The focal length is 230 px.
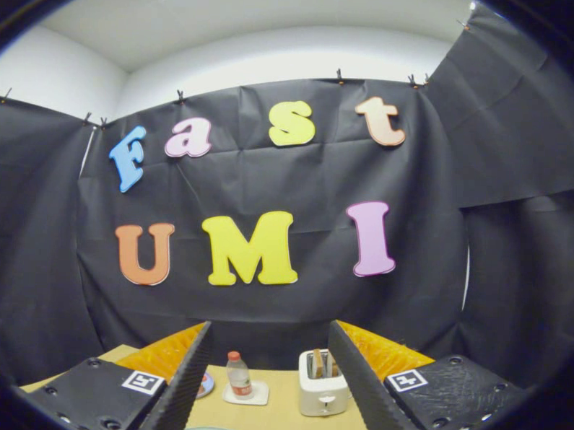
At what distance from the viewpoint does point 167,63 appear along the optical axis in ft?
4.65

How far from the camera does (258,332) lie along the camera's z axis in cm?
78.1

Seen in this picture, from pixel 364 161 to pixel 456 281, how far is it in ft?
2.28

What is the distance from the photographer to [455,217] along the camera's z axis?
30.77 inches

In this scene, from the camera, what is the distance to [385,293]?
0.78 metres

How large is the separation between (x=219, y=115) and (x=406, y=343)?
4.813 ft

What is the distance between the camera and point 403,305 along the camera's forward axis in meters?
0.75

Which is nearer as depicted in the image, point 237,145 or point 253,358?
point 253,358

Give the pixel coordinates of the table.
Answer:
[281,422]

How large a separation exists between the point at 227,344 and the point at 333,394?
57.3 cm

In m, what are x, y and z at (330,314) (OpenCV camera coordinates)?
(0.165, 0.419, 0.774)

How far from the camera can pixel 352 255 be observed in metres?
0.82

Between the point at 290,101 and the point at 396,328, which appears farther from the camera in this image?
the point at 290,101

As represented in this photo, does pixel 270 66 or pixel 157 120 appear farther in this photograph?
pixel 270 66

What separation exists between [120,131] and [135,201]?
628 mm

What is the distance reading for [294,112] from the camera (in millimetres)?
1011

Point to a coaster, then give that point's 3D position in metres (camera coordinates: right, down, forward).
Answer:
(246, 393), at (-0.103, 0.571, 0.450)

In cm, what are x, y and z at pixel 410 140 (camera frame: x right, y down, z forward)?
(56.3, -39.2, 89.6)

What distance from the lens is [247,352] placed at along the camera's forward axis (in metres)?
0.77
